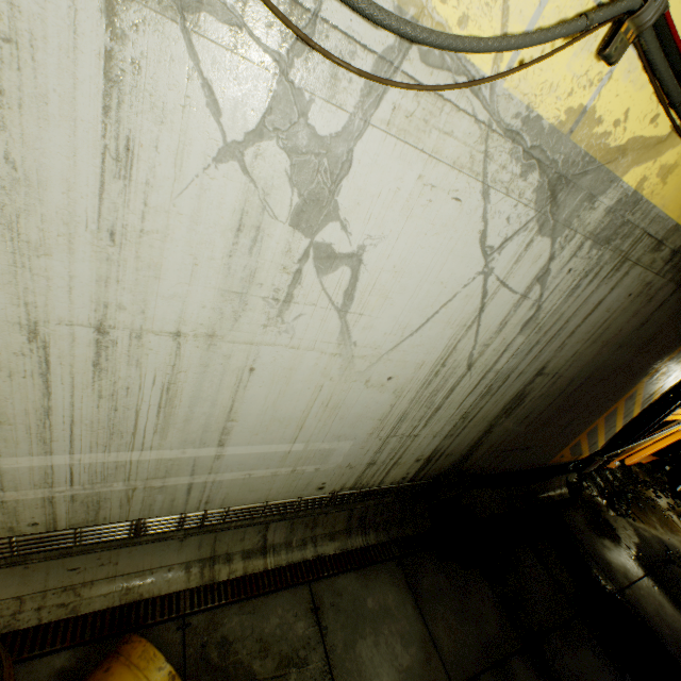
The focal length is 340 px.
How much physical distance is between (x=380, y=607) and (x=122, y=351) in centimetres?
464

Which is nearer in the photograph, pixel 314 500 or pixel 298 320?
pixel 298 320

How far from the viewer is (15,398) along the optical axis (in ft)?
7.14

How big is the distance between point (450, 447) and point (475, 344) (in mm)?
2083

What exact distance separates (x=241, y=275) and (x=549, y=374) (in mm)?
4304

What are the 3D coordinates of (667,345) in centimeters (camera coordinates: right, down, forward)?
(520, 8, 541)

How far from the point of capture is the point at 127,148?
160cm

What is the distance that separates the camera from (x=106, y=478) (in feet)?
9.55

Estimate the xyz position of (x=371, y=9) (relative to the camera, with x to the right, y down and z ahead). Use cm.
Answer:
(14, -144, 148)

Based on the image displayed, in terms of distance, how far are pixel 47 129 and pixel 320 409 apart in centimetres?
268

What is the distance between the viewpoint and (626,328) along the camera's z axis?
4531mm

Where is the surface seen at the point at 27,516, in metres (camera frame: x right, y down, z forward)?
(-2.64, 1.48, 2.87)

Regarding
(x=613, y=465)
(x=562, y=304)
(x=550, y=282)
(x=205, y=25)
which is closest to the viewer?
(x=205, y=25)

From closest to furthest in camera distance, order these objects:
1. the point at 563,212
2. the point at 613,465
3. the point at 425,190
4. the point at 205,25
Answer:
1. the point at 205,25
2. the point at 425,190
3. the point at 563,212
4. the point at 613,465

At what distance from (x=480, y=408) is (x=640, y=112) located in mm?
3283

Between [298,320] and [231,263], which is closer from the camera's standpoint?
[231,263]

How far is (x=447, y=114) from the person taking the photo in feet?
6.58

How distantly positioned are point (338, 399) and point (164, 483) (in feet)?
6.00

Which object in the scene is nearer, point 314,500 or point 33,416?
point 33,416

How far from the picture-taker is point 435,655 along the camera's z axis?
436 cm

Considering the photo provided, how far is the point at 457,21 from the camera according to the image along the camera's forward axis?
174cm

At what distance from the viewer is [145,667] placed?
2758 mm

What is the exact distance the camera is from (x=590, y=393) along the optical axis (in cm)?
553
